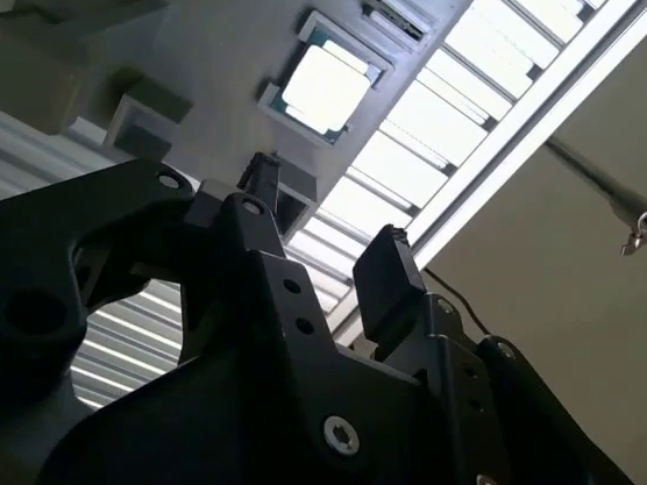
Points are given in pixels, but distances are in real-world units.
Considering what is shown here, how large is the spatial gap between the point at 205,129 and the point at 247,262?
0.23m

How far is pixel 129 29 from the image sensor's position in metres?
0.20

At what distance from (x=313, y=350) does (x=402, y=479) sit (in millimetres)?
23

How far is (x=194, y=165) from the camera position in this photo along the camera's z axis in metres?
0.31

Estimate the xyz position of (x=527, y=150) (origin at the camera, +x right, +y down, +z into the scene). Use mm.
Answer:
(139, -63, 316)

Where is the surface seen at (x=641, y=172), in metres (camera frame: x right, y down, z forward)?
(0.852, -0.187, 1.240)

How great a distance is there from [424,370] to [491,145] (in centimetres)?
25.5

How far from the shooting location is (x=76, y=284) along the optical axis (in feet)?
0.23

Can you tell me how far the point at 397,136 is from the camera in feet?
1.01

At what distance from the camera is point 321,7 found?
0.26 m

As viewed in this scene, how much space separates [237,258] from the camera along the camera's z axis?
0.306ft

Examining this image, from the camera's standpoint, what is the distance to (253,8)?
255 mm

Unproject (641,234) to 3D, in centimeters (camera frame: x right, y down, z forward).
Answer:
(31.3, -0.8, 45.9)

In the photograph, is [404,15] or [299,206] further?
[299,206]

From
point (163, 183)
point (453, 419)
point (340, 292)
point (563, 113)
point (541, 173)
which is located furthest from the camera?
point (541, 173)

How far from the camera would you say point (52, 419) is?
60 mm

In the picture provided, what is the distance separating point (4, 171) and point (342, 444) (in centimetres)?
34.3

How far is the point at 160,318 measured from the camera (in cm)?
38.9

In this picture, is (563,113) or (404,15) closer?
(404,15)

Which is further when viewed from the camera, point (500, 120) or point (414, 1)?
point (500, 120)

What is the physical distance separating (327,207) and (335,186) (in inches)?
0.70

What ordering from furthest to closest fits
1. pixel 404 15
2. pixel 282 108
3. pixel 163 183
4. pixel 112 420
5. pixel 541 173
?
1. pixel 541 173
2. pixel 282 108
3. pixel 404 15
4. pixel 163 183
5. pixel 112 420

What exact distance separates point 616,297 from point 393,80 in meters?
1.48
